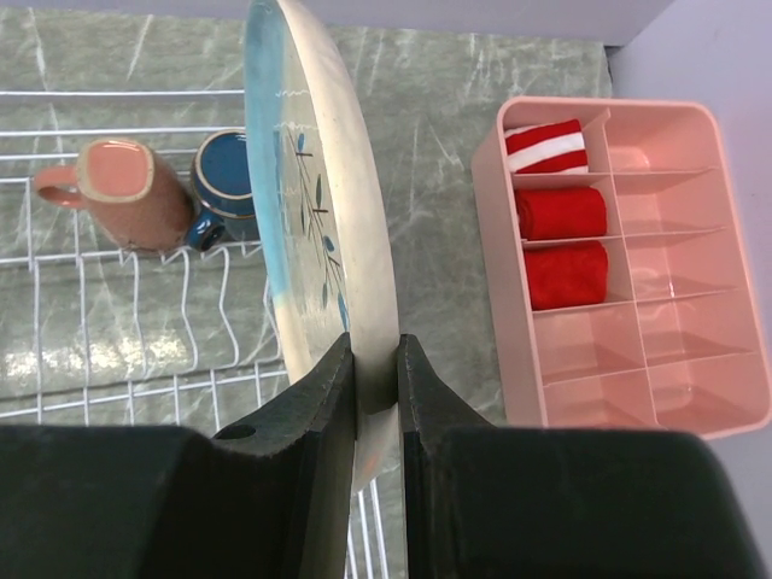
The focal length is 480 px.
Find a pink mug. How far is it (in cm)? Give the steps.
Position in the image: (133, 193)
Edge pixels: (76, 161), (187, 230)
Size in the image = √((187 − 76)² + (230 − 161)²) = 131 px
Physical size ≈ 8.3 cm
Depth = focal length × physical size ÷ size in the image = 480 × 8.3 ÷ 131 = 30.4 cm
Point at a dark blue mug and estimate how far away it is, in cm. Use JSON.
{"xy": [221, 186], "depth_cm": 31.0}
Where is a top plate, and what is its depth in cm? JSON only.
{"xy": [285, 133], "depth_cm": 24.5}
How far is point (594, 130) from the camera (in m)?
0.44
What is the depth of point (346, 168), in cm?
11.7
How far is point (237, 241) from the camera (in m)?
0.40
